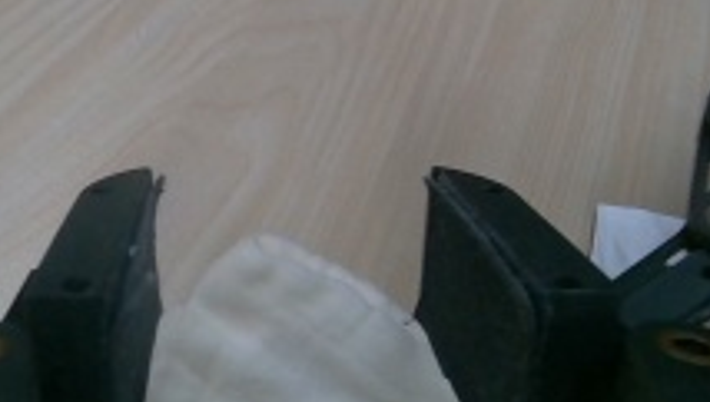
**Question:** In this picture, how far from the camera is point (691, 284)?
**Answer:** Point (691, 284) sits 14.4 cm from the camera.

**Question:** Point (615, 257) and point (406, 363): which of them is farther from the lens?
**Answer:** Of point (615, 257) and point (406, 363), the more distant from the viewpoint is point (615, 257).

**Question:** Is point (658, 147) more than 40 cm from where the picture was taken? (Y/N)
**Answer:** N

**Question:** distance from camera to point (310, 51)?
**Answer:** The scene depth at point (310, 51) is 22.4 cm.

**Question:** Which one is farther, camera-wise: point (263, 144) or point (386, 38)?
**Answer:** Of point (263, 144) and point (386, 38), the camera is farther from point (386, 38).

